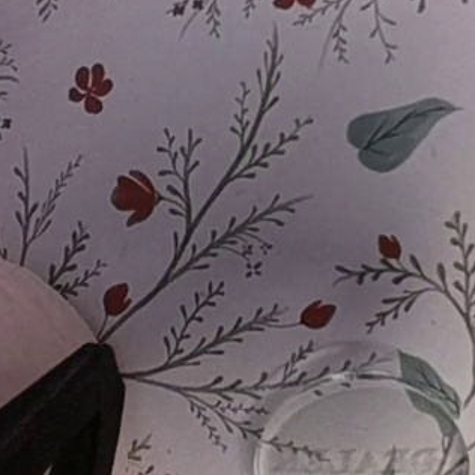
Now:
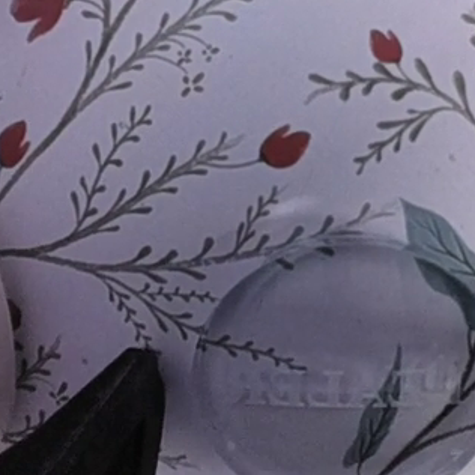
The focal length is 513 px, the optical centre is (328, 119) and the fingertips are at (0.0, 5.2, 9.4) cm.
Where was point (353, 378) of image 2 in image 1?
[362, 467]
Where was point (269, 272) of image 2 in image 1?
[306, 396]
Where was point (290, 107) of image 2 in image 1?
[322, 288]
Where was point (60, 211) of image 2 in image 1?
[155, 348]
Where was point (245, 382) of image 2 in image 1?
[287, 468]
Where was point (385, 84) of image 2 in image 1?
[388, 273]
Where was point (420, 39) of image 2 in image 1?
[413, 241]
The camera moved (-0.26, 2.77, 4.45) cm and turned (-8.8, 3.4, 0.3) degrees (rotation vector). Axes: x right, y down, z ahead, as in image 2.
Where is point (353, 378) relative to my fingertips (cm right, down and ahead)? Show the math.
Match in image 1: (362, 467)
Lens distortion: too large to triangulate
Depth by eye ≈ 9.5 cm
Right of the camera ≈ 0.5 cm
Down from the camera ≈ 5.3 cm
From the fingertips = (right, down, depth) − fingertips = (0.5, 5.3, 9.5) − (0.0, 5.2, 9.4) = (0.5, 0.1, 0.1) cm
Would closing now pinch that exact spot? yes
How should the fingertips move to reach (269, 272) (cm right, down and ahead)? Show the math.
Match in image 1: (306, 396)
Lens distortion: too large to triangulate
Depth by eye ≈ 9.7 cm
Right of the camera = (x − centre x) × depth / focal length = (269 − 328) × 9.7 / 513 = -1.1 cm
Down from the camera = (y − centre y) × depth / focal length = (272 − 119) × 9.7 / 513 = 2.9 cm
From the fingertips = (right, down, depth) − fingertips = (-1.1, 2.9, 9.7) − (0.0, 5.2, 9.4) = (-1.1, -2.3, 0.3) cm
Would closing now pinch that exact spot? no
